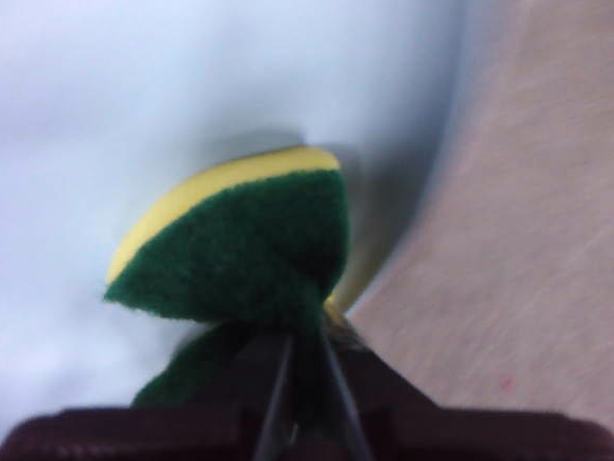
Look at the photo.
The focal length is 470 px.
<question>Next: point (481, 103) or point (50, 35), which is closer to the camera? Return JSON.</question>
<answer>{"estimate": "point (50, 35)"}</answer>
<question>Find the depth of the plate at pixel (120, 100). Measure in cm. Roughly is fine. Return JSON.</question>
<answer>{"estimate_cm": 15}</answer>
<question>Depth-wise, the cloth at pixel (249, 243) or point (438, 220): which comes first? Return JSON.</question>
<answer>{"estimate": "cloth at pixel (249, 243)"}</answer>
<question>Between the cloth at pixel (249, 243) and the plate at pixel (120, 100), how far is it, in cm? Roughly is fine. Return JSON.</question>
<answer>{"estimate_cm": 6}</answer>
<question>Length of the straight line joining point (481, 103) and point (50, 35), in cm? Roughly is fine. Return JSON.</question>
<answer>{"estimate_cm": 27}</answer>
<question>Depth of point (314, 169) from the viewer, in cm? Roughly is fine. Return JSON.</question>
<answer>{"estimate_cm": 16}</answer>
